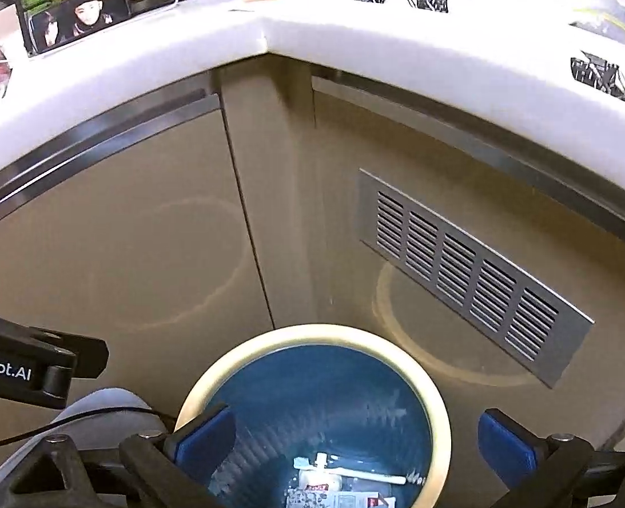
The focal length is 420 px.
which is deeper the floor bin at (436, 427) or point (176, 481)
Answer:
the floor bin at (436, 427)
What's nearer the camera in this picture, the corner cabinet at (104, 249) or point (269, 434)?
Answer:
the corner cabinet at (104, 249)
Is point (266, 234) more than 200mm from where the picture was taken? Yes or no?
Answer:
yes
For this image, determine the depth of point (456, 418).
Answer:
422mm
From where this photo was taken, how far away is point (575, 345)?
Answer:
247mm
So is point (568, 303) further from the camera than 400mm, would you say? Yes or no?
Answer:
no
